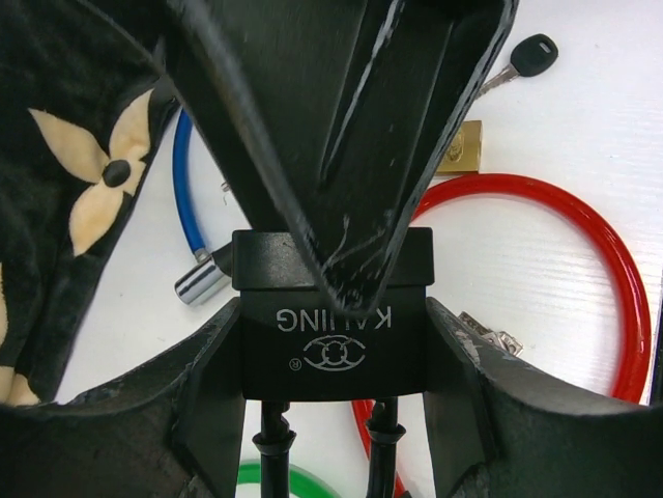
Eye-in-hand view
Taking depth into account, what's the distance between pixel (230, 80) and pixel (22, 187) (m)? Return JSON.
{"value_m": 0.352}
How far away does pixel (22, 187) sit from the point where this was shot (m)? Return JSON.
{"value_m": 0.354}
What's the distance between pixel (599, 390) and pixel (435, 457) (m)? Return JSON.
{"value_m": 0.163}
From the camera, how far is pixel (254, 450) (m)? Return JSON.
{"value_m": 0.299}
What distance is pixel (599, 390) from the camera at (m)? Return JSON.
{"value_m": 0.231}
